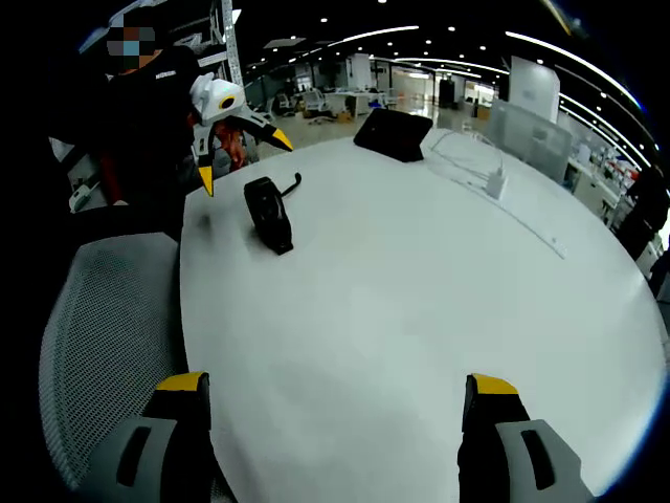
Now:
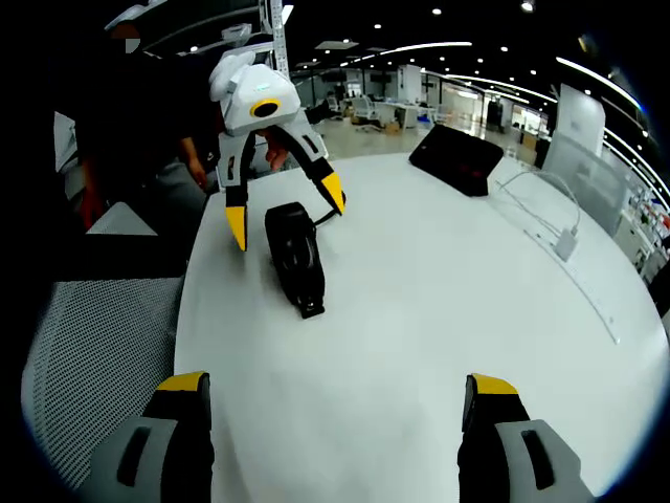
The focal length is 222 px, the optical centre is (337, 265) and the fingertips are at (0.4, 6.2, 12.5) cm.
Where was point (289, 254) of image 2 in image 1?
[264, 208]
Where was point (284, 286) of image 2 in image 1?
[262, 235]
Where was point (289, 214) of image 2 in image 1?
[260, 183]
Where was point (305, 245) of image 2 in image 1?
[275, 201]
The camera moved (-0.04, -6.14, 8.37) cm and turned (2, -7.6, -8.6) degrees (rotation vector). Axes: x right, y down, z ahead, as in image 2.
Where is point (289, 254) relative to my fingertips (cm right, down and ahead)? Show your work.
Match in image 1: (264, 208)
Lens distortion: too large to triangulate
Depth by eye ≈ 20.7 cm
Right of the camera = (x - centre x) × depth / focal length = (289 - 337) × 20.7 / 222 = -4.5 cm
Down from the camera = (y - centre y) × depth / focal length = (254 - 265) × 20.7 / 222 = -1.0 cm
Offset = (right, down, depth) - fingertips = (-4.5, -1.0, 20.7) - (0.4, 6.2, 12.5) = (-4.9, -7.2, 8.2) cm
Is that point where the fingertips would close? no
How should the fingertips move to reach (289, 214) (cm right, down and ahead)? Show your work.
Match in image 1: (260, 183)
Lens distortion: too large to triangulate
Depth by eye ≈ 20.6 cm
Right of the camera ≈ -4.7 cm
Down from the camera ≈ -4.9 cm
Offset = (right, down, depth) - fingertips = (-4.7, -4.9, 20.6) - (0.4, 6.2, 12.5) = (-5.1, -11.1, 8.1) cm
Is that point where the fingertips would close? no
